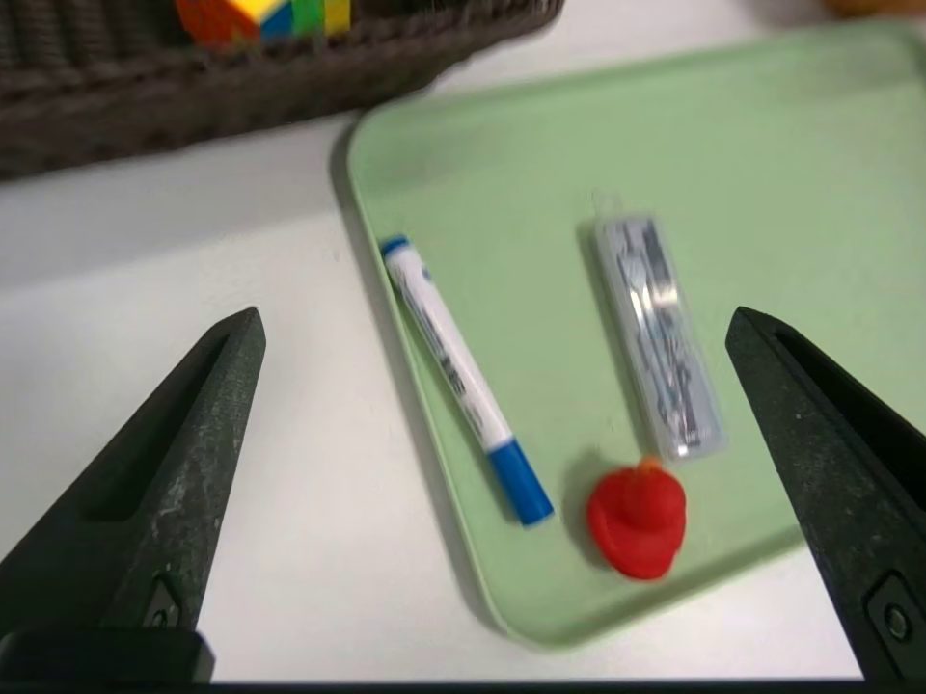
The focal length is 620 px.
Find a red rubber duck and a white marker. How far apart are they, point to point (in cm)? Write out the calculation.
Red rubber duck: pixel (636, 507), depth: about 26.2 cm
White marker: pixel (409, 273), depth: about 28.8 cm
Gap across the image: about 14.0 cm
Depth gap = 28.8 - 26.2 = 2.6 cm
Straight-line distance = sqrt(gap across the image^2 + depth gap^2) = sqrt(14.0^2 + 2.6^2) = 14.2 cm
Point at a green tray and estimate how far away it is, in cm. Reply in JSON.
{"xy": [790, 146], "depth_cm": 36.3}
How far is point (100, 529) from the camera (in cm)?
7.1
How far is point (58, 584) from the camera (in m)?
0.064
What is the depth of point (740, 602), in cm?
30.0
